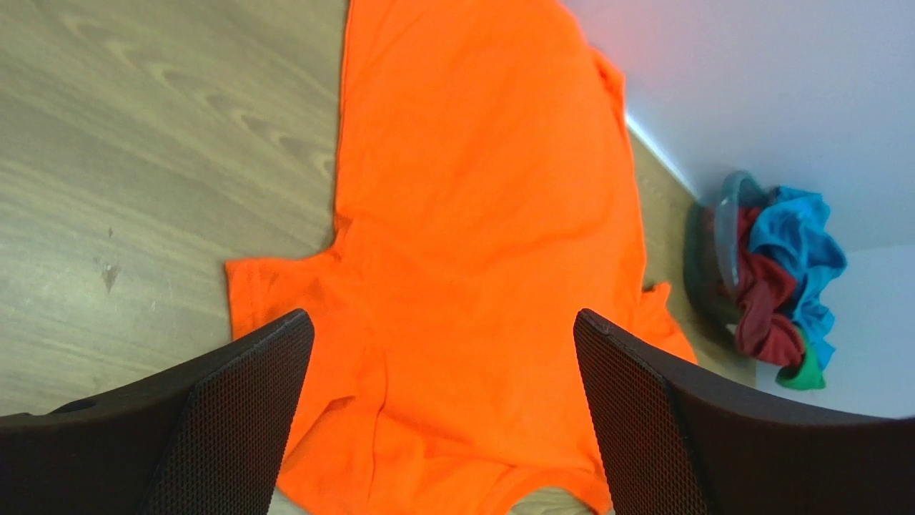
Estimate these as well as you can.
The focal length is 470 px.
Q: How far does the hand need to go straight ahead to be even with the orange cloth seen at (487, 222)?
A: 23.0 cm
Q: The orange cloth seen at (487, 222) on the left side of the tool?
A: no
